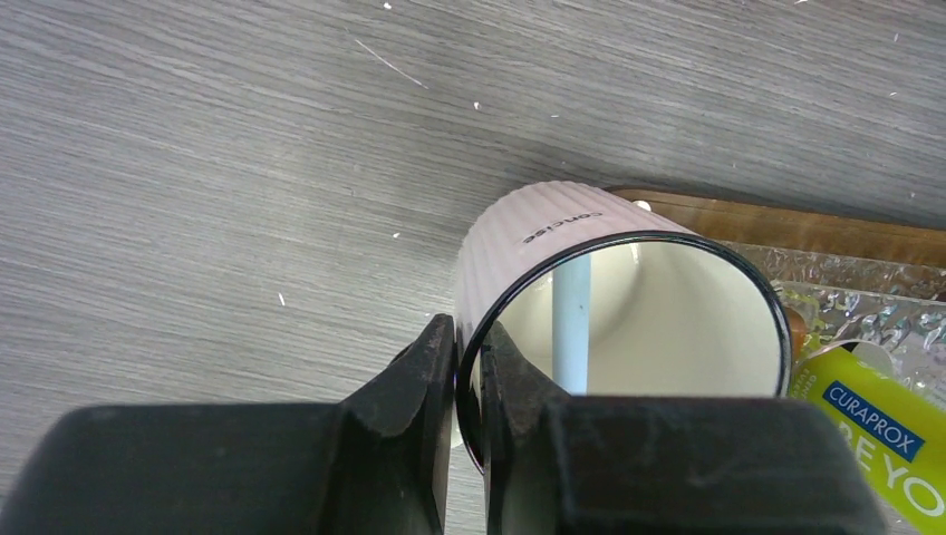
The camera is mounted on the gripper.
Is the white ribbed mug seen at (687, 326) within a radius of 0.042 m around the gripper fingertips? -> no
